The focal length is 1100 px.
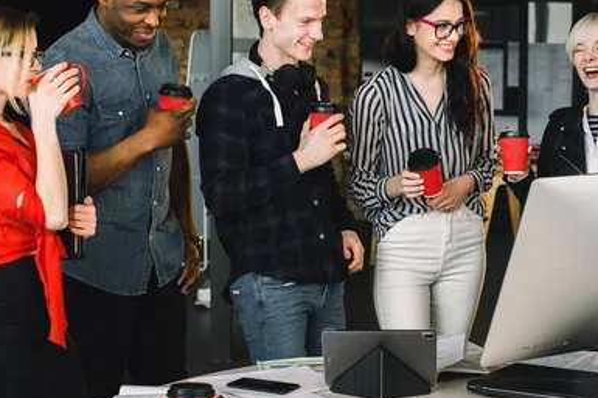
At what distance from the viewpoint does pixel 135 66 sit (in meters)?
3.02

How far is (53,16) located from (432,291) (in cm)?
1078

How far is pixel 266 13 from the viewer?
2871 millimetres

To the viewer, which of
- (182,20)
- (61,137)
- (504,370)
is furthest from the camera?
(182,20)

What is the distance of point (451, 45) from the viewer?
3082mm

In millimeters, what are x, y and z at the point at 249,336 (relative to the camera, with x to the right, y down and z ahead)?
(-129, 358, 2873)

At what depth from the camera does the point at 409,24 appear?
314 centimetres

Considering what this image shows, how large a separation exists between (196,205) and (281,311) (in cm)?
478

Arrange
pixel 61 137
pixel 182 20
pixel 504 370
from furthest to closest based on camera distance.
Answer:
pixel 182 20
pixel 61 137
pixel 504 370

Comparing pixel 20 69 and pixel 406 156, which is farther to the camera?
pixel 406 156

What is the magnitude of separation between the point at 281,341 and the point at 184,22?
841 centimetres

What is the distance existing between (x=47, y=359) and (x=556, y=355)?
1.18 metres

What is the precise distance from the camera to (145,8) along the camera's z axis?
2952 millimetres

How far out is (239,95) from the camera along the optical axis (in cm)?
285

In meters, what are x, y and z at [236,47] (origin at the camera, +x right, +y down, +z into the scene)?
(-0.40, -0.98, 7.09)

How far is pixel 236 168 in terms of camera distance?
2829 mm

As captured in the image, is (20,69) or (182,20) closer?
(20,69)

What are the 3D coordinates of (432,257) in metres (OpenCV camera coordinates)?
(0.38, 0.17, 3.11)

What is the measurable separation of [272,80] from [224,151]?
24cm

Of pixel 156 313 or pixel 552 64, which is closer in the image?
pixel 156 313

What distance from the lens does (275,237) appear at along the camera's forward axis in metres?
2.88

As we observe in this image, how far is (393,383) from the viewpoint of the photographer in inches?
90.1

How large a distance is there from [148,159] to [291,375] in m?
0.84
